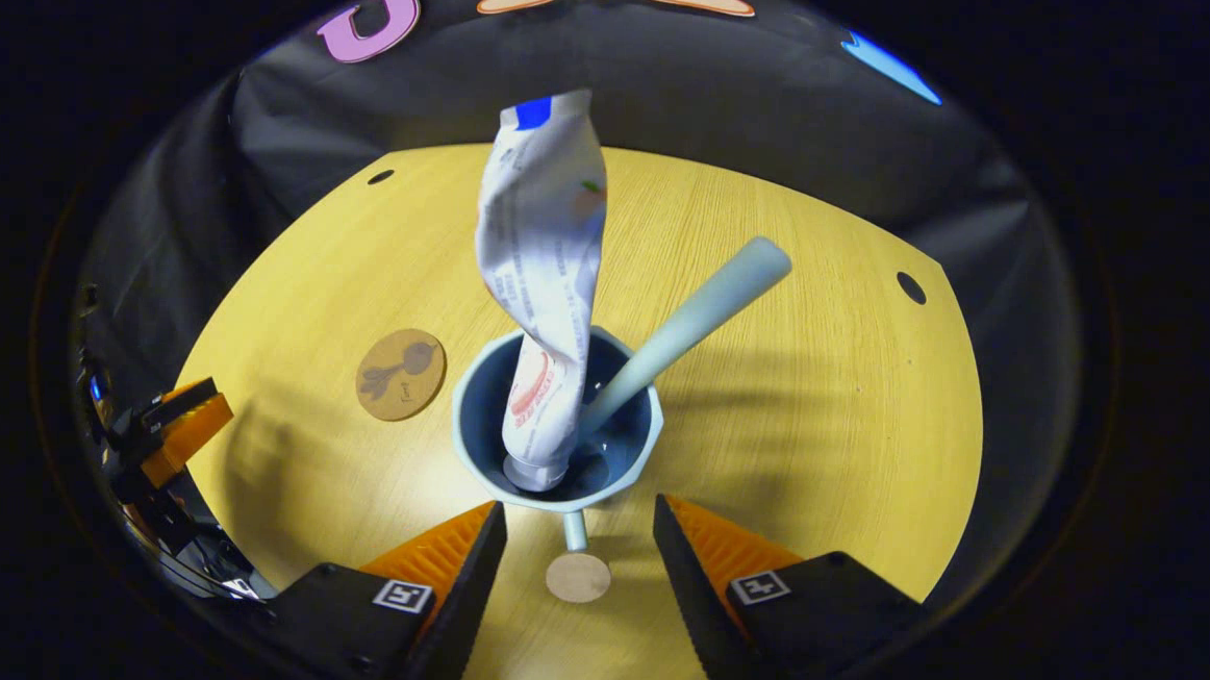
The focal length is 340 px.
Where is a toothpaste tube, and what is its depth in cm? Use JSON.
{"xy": [546, 193], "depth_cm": 6.9}
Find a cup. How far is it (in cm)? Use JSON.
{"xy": [476, 414], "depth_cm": 12.7}
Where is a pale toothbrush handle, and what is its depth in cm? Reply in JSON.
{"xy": [758, 266], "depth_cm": 6.6}
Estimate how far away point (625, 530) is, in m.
0.171
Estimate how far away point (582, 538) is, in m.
0.107
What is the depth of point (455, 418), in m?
0.114
